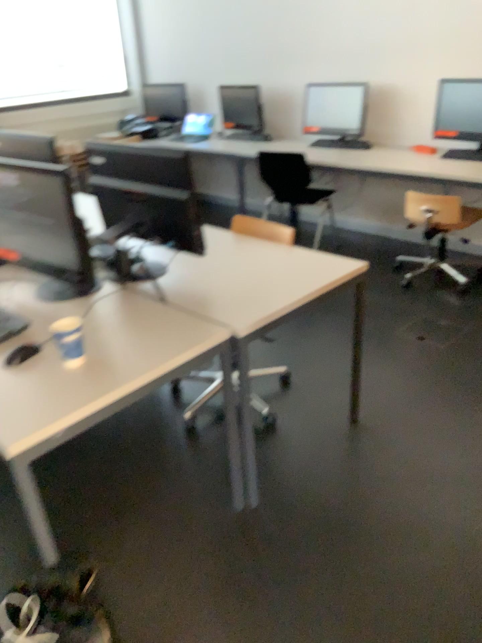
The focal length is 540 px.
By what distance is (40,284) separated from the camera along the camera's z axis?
2.05 metres

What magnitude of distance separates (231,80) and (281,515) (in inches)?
164

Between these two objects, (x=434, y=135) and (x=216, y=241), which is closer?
(x=216, y=241)

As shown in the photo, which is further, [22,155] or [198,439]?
[198,439]

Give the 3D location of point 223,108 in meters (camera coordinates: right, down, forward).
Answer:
(-0.15, -1.85, 4.85)

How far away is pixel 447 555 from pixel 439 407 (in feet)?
2.66

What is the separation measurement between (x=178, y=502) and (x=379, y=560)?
73cm

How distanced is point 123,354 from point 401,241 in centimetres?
335

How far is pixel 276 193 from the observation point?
432 cm

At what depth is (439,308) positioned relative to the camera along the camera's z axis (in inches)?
130

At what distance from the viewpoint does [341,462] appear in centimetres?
214

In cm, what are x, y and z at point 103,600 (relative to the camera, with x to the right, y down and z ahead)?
(-41, 86, 163)

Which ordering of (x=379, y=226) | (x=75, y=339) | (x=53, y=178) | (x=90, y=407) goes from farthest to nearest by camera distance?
(x=379, y=226)
(x=53, y=178)
(x=75, y=339)
(x=90, y=407)

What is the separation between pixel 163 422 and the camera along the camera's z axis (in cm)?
243

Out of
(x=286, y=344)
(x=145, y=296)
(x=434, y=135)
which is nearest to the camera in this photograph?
(x=145, y=296)

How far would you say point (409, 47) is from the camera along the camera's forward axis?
3.90m

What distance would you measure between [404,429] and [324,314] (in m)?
1.19

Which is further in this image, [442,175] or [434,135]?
[434,135]

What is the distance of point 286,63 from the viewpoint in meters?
4.61

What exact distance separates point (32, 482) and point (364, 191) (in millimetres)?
3774

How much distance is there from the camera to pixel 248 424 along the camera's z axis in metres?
1.86

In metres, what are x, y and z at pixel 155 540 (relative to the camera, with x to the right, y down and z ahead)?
(-0.29, 0.77, 1.84)

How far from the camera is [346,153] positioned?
13.3 feet
